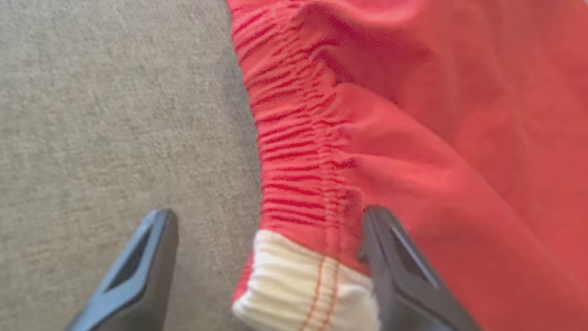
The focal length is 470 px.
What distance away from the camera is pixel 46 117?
0.367ft

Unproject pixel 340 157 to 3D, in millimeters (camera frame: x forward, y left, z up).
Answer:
(111, -11, 2)

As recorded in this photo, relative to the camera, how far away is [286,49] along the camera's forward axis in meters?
0.123

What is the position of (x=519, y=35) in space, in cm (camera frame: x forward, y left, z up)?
(16.4, -7.7, 4.5)

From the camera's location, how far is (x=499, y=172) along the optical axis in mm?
133

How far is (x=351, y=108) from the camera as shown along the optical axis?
11.7 centimetres

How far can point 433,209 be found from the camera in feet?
0.346

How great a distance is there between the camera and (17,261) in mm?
92

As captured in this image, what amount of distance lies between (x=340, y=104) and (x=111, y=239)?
0.204 feet

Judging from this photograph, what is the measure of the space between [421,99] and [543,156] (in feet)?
0.207

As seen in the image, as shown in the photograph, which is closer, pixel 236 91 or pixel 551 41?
pixel 236 91

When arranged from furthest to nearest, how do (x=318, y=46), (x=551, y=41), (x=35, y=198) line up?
1. (x=551, y=41)
2. (x=318, y=46)
3. (x=35, y=198)

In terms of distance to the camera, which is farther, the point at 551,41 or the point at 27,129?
the point at 551,41

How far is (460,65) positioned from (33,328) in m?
0.117

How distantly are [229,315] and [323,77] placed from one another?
0.062m

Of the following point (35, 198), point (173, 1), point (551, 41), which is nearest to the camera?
point (35, 198)

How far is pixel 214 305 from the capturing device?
0.343 feet

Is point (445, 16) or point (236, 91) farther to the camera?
point (236, 91)

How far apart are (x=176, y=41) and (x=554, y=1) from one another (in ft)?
0.466

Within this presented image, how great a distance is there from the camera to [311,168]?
0.110 metres

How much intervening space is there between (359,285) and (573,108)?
0.415 feet

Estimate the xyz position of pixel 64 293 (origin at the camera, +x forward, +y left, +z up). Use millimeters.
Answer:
(93, 46, -26)

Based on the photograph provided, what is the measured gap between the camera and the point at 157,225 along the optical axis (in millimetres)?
97
